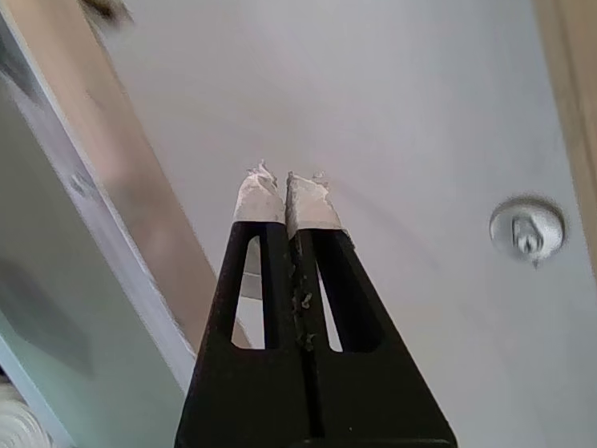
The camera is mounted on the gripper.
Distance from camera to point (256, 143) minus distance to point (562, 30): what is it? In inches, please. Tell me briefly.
Close to 10.5in.
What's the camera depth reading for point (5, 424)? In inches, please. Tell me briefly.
26.2in from the camera.
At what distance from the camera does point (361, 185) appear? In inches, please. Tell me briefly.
Depth: 17.0in.
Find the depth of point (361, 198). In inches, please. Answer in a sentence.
It's roughly 17.3in from the lens.
